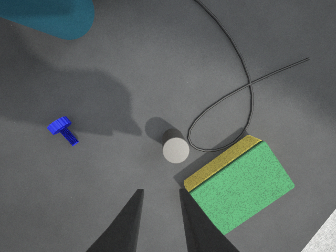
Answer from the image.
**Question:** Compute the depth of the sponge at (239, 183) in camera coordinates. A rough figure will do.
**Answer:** 201 mm

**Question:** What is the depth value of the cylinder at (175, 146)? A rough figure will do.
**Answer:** 175 mm

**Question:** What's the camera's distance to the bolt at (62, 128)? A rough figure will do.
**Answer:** 205 mm

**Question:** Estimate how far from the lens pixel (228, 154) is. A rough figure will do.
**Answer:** 219 mm

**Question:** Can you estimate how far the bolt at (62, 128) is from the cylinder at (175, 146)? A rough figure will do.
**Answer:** 135 mm

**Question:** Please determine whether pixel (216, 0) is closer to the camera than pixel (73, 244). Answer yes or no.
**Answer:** yes

